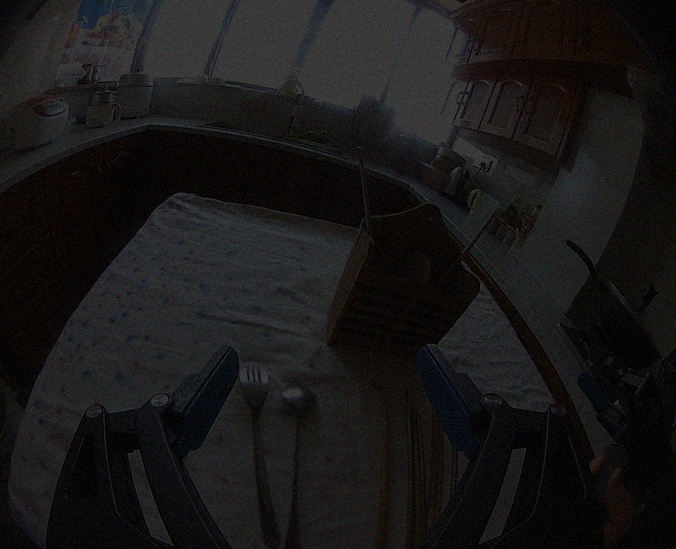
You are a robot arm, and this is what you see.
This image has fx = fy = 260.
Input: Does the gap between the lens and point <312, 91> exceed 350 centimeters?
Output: no
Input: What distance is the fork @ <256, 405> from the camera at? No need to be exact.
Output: 21 centimeters
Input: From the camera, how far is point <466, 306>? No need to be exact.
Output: 27 centimeters
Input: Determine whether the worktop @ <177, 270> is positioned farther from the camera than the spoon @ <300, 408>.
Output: yes
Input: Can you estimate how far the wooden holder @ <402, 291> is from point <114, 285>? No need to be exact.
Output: 35 centimeters
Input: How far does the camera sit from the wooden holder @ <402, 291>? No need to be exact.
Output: 26 centimeters
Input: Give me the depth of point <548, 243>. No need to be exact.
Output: 70 centimeters
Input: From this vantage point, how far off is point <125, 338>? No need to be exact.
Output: 21 centimeters
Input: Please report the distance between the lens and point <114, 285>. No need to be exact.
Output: 25 centimeters
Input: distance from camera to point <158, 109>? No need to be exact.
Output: 129 centimeters
